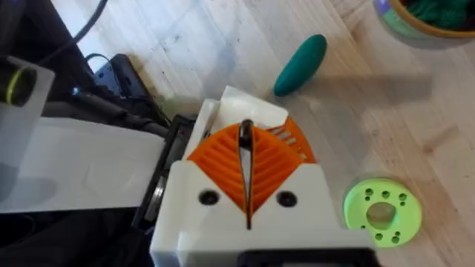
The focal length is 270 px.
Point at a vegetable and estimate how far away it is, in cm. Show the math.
Position in the image: (300, 64)
Edges: (281, 96), (324, 35)
Size in pixels = sqrt((324 - 281)^2 + (96 - 35)^2) = 75 px
Physical size: about 8.8 cm
Depth = focal length * physical size / size in pixels = 270 * 8.8 / 75 = 31.7 cm
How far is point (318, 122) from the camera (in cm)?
36.1
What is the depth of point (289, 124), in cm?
21.4
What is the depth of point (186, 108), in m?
0.414
